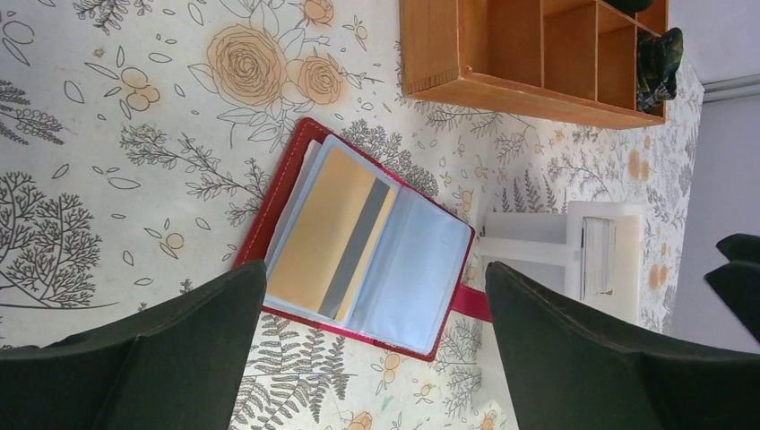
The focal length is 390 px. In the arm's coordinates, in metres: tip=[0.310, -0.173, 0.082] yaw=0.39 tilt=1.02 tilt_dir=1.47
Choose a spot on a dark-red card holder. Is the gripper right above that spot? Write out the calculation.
Dark-red card holder: pixel (394, 255)
Spot straight below the gripper: (300, 252)
Error right in the picture ~ 0.065 m
Error up in the picture ~ -0.006 m
Picture right, in the arm's axes = (cos(yaw), sin(yaw)) = (cos(0.39), sin(0.39)) = (0.925, 0.380)
Picture up, in the arm's axes = (-sin(yaw), cos(yaw)) = (-0.380, 0.925)
Move = error right * picture right + error up * picture up = 0.065 * (0.925, 0.380) + (-0.006) * (-0.380, 0.925) = (0.062, 0.019) m
Goal = tip + move = (0.310, -0.173) + (0.062, 0.019) = (0.372, -0.154) m
Length of the move = sqrt(0.062**2 + 0.019**2) = 0.065 m
Lined up (within 0.02 m)? 0.065 >= 0.02, so no
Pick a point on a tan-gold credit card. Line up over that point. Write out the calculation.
Tan-gold credit card: pixel (318, 228)
Spot straight below the gripper: (300, 252)
Error right in the picture ~ 0.011 m
Error up in the picture ~ 0.012 m
Picture right, in the arm's axes = (cos(yaw), sin(yaw)) = (cos(0.39), sin(0.39)) = (0.925, 0.380)
Picture up, in the arm's axes = (-sin(yaw), cos(yaw)) = (-0.380, 0.925)
Move = error right * picture right + error up * picture up = 0.011 * (0.925, 0.380) + 0.012 * (-0.380, 0.925) = (0.006, 0.015) m
Goal = tip + move = (0.310, -0.173) + (0.006, 0.015) = (0.316, -0.158) m
Length of the move = sqrt(0.006**2 + 0.015**2) = 0.016 m
Lined up already (within 0.02 m)? 0.016 < 0.02, so yes
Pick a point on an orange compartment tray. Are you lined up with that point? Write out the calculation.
Orange compartment tray: pixel (529, 90)
Spot straight below the gripper: (300, 252)
Error right in the picture ~ 0.146 m
Error up in the picture ~ 0.103 m
Picture right, in the arm's axes = (cos(yaw), sin(yaw)) = (cos(0.39), sin(0.39)) = (0.925, 0.380)
Picture up, in the arm's axes = (-sin(yaw), cos(yaw)) = (-0.380, 0.925)
Move = error right * picture right + error up * picture up = 0.146 * (0.925, 0.380) + 0.103 * (-0.380, 0.925) = (0.096, 0.151) m
Goal = tip + move = (0.310, -0.173) + (0.096, 0.151) = (0.406, -0.022) m
Length of the move = sqrt(0.096**2 + 0.151**2) = 0.179 m
Lined up (within 0.02 m)? 0.179 >= 0.02, so no
